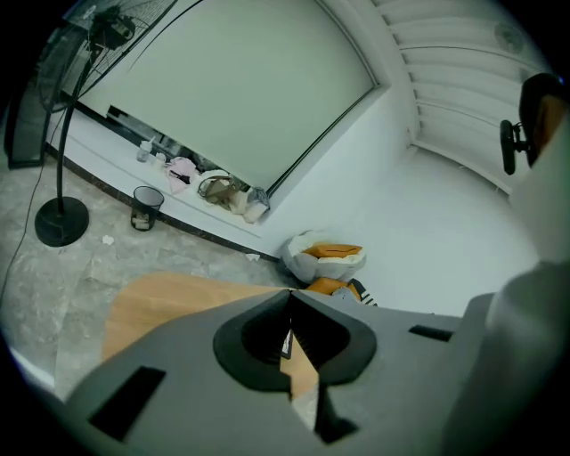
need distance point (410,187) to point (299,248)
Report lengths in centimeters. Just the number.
161.4
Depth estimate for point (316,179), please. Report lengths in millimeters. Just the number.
1242
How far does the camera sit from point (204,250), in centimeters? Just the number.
107.8
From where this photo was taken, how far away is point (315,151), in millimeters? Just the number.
1223
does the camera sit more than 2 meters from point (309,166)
no
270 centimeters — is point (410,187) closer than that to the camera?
yes
